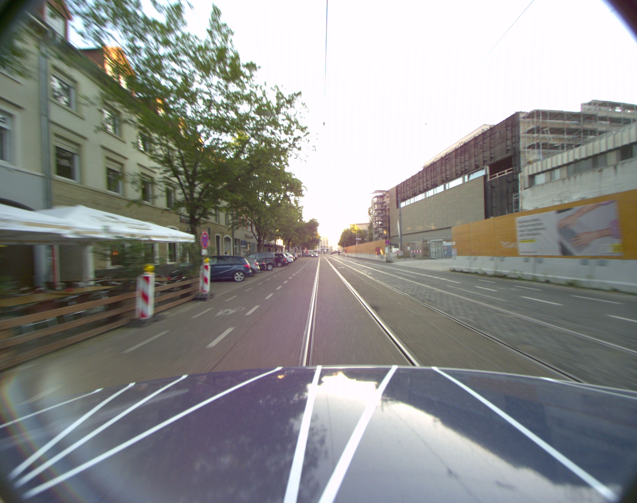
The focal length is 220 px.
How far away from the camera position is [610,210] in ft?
22.3

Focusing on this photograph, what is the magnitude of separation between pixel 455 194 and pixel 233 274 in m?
42.8

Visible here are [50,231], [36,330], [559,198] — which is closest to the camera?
[36,330]

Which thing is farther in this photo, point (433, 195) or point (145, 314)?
point (433, 195)

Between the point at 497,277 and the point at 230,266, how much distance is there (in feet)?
46.4

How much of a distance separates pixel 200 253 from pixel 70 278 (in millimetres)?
8058

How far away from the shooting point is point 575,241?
786cm

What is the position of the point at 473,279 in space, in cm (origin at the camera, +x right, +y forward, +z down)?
(816, 1185, 134)

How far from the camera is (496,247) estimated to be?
37.5 ft

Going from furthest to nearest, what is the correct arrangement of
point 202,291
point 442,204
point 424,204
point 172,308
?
point 424,204
point 442,204
point 202,291
point 172,308

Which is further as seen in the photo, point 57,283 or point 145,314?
point 57,283

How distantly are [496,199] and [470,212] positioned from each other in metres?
4.51

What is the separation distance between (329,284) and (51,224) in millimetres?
9132

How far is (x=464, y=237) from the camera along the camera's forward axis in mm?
14107

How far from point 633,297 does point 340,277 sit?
10624mm

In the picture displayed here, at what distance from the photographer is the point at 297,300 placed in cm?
785

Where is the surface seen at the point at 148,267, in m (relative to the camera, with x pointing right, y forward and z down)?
(-4.56, 5.96, 0.36)

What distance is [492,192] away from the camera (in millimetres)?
34119

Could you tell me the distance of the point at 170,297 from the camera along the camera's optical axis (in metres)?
7.83

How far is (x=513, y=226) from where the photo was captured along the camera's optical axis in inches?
407

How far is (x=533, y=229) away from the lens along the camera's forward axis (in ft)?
30.7

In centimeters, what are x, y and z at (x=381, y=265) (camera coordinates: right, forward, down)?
(627, 2282, 121)
